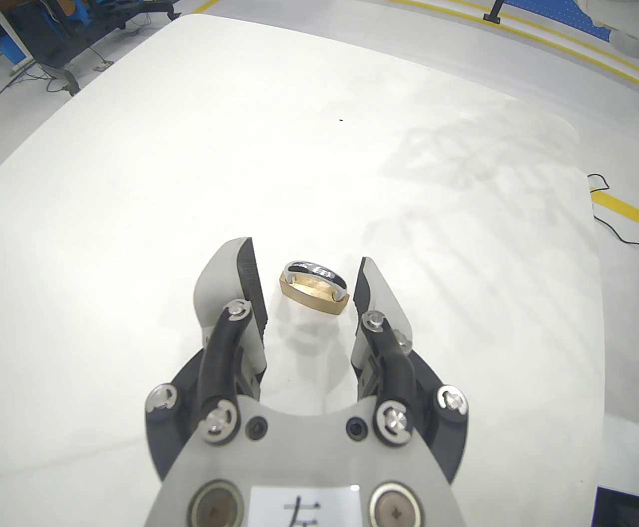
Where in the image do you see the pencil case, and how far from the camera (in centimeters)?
not in this picture
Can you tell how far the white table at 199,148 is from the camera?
22.9 cm
